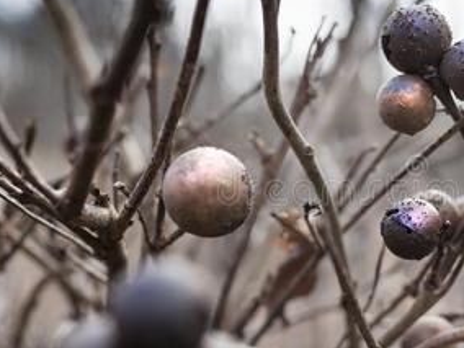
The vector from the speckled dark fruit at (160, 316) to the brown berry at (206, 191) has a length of 72 millimetres.
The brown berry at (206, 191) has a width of 20 millimetres.
